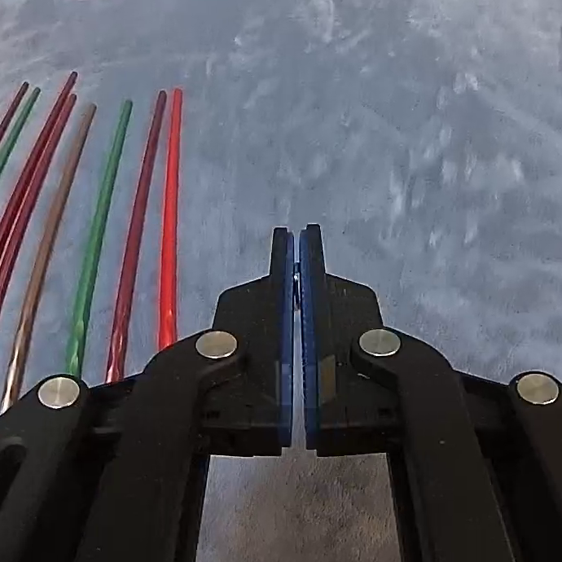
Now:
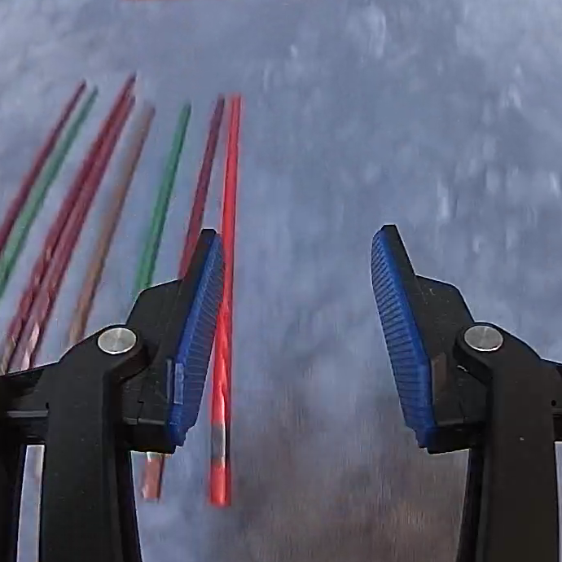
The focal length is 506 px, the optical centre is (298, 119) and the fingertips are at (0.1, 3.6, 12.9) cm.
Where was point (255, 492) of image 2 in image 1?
[209, 507]
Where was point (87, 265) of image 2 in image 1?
[30, 272]
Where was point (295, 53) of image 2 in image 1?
[239, 42]
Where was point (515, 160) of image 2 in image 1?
[473, 146]
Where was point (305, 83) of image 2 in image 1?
[250, 73]
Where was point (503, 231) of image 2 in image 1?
[463, 222]
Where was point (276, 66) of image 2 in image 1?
[220, 56]
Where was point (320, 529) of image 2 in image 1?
[280, 544]
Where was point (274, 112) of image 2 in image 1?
[217, 105]
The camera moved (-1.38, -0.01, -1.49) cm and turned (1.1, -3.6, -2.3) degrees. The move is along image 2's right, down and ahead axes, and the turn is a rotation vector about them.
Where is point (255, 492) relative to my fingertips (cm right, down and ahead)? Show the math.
Match in image 1: (209, 507)
Lens distortion: too large to triangulate
Estimated depth ≈ 17.2 cm
Right of the camera ≈ -1.8 cm
Down from the camera ≈ 15.9 cm
From the fingertips = (right, down, depth) - fingertips = (-1.8, 15.9, 17.2) - (0.1, 3.6, 12.9) = (-1.9, 12.3, 4.3) cm
Would the fingertips close on that exact spot? no
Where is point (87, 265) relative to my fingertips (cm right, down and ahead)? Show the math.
Match in image 1: (30, 272)
Lens distortion: too large to triangulate
Estimated depth ≈ 25.5 cm
Right of the camera ≈ -11.7 cm
Down from the camera ≈ 8.1 cm
From the fingertips = (right, down, depth) - fingertips = (-11.7, 8.1, 25.5) - (0.1, 3.6, 12.9) = (-11.8, 4.5, 12.6) cm
Would the fingertips close on that exact spot? no
